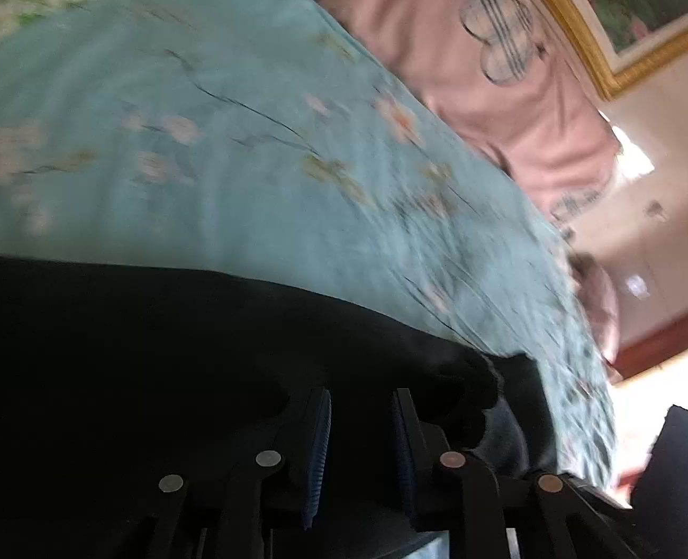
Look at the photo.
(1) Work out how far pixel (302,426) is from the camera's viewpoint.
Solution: 0.090 meters
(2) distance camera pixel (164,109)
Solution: 0.187 meters
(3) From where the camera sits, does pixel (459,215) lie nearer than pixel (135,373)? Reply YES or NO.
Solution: NO
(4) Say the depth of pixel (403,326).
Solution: 0.205 meters
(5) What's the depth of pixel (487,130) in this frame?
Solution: 0.568 meters
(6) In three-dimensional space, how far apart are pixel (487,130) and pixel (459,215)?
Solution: 0.309 meters
